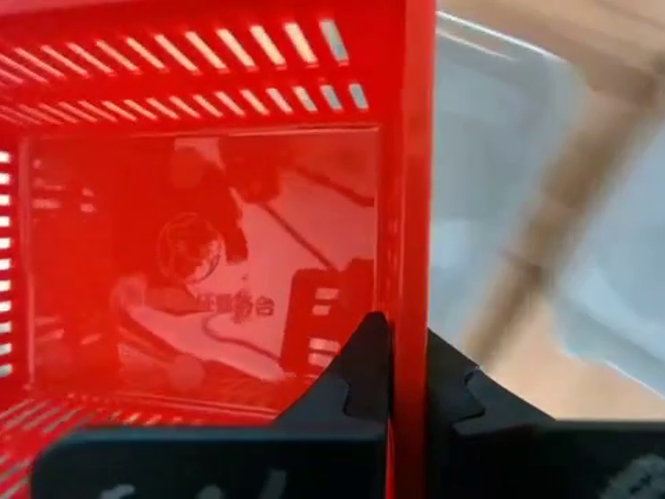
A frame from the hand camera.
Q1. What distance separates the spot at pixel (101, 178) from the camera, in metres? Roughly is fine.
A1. approx. 0.21 m

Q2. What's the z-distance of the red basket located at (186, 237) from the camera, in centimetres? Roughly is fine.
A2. approx. 20 cm

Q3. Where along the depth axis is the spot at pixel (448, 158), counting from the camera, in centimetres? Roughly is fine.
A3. approx. 32 cm

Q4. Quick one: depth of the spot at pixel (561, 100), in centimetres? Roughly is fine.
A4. approx. 29 cm

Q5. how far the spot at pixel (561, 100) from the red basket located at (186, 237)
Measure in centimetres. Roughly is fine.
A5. approx. 26 cm

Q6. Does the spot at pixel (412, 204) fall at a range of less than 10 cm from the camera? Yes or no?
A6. yes

